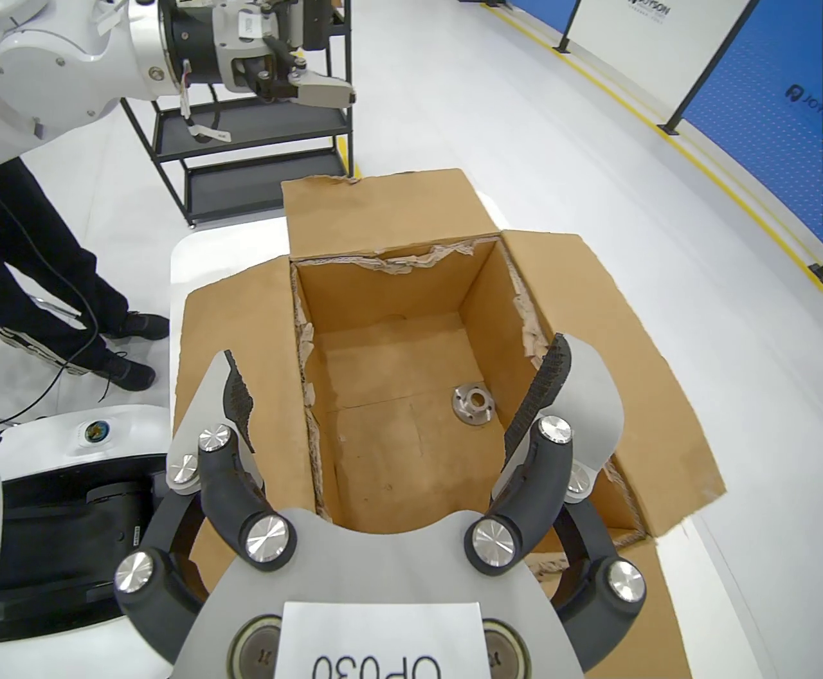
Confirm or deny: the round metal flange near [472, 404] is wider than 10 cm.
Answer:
nope
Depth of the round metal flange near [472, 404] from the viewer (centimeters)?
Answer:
41.0 cm
